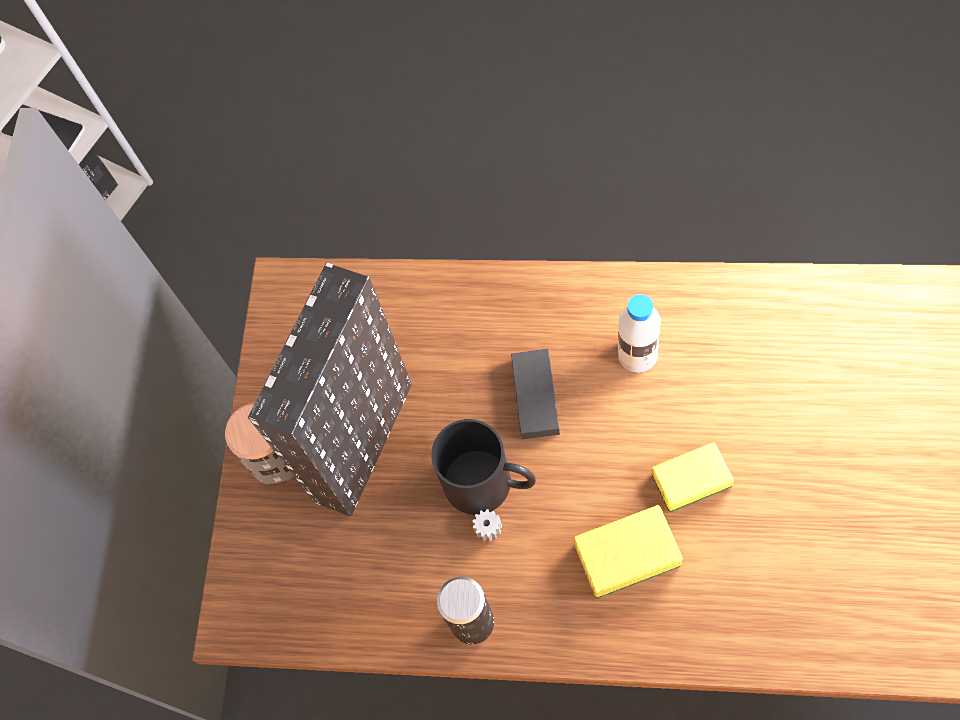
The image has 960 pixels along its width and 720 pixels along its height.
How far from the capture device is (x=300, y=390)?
48.94 inches

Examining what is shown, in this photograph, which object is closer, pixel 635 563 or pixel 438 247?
pixel 635 563

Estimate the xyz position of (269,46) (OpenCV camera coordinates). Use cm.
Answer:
(-47.0, -70.1, 266.3)

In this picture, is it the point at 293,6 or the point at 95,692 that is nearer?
the point at 95,692

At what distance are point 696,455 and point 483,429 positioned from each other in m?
0.267

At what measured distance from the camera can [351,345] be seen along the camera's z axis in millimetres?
1306

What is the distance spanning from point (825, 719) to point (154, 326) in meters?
1.260

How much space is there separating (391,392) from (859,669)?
0.645m

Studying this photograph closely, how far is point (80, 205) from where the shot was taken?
4.930 feet

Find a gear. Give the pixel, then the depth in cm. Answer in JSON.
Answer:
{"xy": [482, 524], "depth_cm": 146.4}

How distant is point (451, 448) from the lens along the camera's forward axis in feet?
4.859

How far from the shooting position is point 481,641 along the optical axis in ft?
4.660

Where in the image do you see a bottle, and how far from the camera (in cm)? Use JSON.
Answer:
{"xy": [638, 334], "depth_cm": 144.9}

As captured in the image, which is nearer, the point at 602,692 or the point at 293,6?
the point at 602,692

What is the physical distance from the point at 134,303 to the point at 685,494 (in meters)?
0.808

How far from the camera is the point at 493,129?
251.7 cm

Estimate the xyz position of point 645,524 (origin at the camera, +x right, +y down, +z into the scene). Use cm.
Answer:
(19.9, 19.8, 143.2)

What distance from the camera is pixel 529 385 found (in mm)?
1530

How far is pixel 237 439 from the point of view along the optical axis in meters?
1.446
